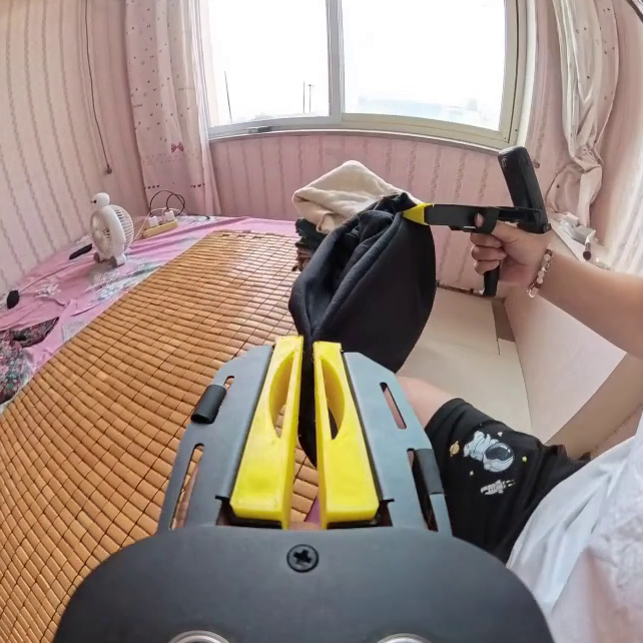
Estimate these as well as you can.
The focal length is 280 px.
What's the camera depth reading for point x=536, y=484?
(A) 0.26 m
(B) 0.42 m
(A)
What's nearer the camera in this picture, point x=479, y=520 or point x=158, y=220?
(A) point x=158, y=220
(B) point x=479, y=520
(B)
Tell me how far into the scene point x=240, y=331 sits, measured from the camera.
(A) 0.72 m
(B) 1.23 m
(A)
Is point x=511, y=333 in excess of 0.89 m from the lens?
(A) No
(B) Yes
(B)
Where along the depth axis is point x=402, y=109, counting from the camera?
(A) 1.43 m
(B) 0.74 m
(A)
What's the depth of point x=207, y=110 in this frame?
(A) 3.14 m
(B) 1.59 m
(B)
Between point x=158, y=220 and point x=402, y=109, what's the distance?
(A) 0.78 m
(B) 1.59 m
(B)
